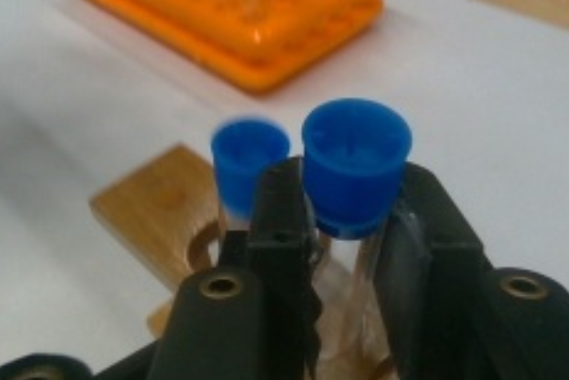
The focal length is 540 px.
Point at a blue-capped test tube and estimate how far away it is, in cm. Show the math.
Location: (251, 160)
Edge pixels: (219, 199), (264, 121)
Size in pixels = sqrt((264 - 219)^2 + (199 - 121)^2) = 90 px
Physical size: about 1.7 cm
Distance = focal length * physical size / size in pixels = 540 * 1.7 / 90 = 10.2 cm
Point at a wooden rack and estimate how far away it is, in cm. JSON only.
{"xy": [148, 207], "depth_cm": 15.3}
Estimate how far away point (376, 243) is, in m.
0.083
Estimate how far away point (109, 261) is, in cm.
24.8
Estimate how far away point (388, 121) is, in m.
0.071
